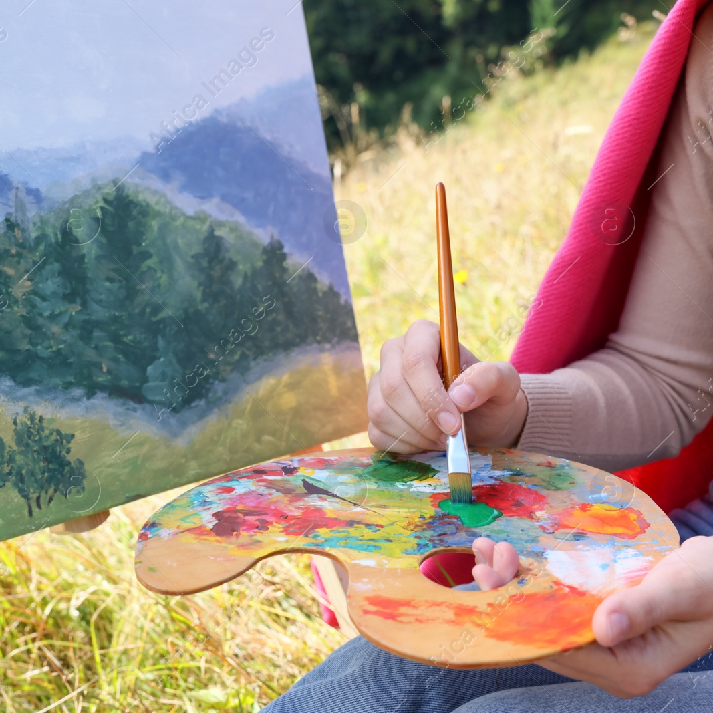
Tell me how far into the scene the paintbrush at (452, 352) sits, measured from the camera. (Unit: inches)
29.7 inches

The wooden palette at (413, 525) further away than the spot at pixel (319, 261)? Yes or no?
No

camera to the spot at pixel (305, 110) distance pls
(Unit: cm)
96.4 centimeters

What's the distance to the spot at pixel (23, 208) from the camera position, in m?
0.811 meters

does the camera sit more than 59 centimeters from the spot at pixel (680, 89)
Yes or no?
Yes

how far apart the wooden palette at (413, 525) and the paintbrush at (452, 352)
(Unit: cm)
12.6 centimeters

